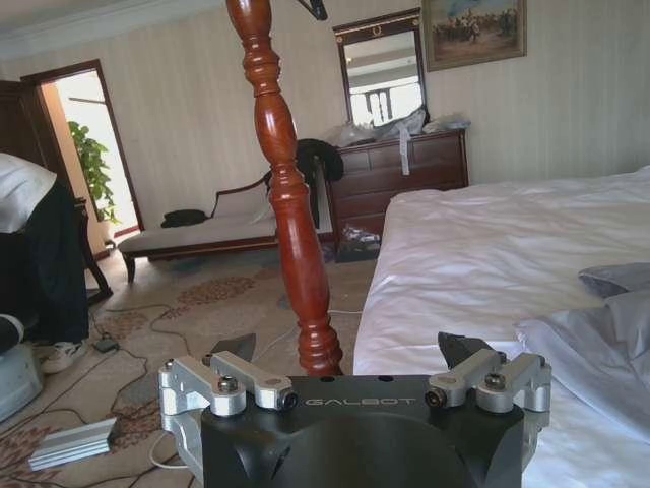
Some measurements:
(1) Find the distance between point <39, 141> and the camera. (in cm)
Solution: The depth is 421 cm.
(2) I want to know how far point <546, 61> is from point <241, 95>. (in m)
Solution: Estimated: 2.71 m.
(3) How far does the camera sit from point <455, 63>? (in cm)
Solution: 342 cm, roughly.
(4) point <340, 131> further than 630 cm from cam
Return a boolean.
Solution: false
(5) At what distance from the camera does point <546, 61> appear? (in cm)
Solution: The camera is 332 cm from point <546, 61>.
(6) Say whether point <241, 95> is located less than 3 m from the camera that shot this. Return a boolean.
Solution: false
